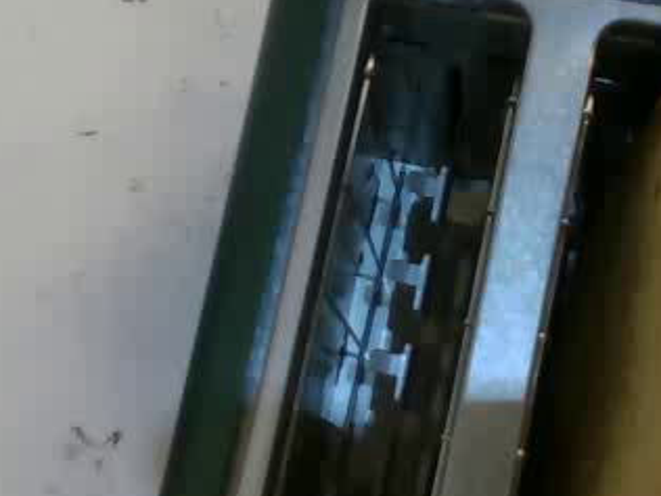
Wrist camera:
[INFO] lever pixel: no lever in this image
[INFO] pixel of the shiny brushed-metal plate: 471,417
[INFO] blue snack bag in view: N
